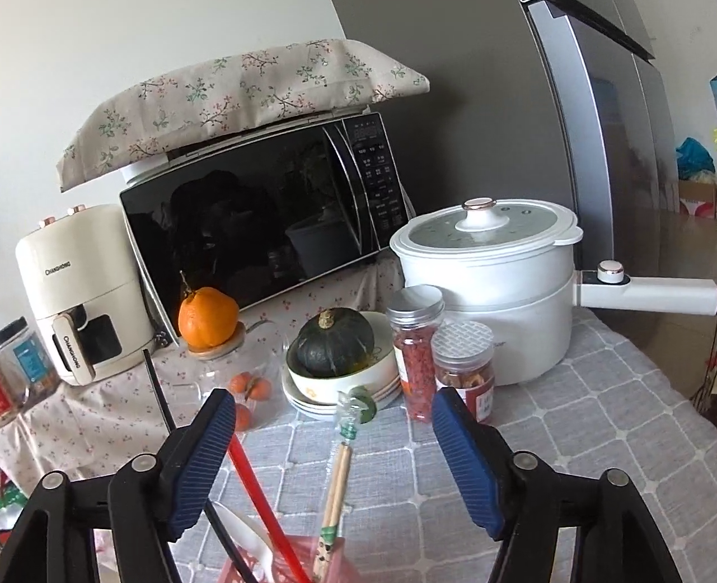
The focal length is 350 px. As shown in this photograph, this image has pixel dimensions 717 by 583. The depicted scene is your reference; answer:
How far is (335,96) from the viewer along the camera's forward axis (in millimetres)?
476

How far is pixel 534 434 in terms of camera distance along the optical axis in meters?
0.30

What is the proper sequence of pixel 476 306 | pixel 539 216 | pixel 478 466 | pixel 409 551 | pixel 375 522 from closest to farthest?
pixel 478 466 → pixel 409 551 → pixel 375 522 → pixel 476 306 → pixel 539 216

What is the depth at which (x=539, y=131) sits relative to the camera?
476 mm

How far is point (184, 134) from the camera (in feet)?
1.28

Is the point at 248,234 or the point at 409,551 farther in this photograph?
the point at 248,234

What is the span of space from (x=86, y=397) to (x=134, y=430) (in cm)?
10.7

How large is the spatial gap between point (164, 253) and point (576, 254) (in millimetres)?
660

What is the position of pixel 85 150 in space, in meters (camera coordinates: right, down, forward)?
(-0.344, -0.186, 0.312)

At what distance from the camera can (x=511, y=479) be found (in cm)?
6.8

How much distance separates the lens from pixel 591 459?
243 mm

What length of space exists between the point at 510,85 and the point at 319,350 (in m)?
0.53

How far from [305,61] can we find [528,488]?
572 millimetres

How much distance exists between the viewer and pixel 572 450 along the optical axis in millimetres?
263

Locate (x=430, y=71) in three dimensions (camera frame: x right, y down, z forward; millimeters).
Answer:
(158, -461, 607)

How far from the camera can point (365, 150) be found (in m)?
0.54

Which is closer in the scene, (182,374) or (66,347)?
(66,347)

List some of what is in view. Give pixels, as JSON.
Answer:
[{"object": "red utensil", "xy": [261, 498]}]
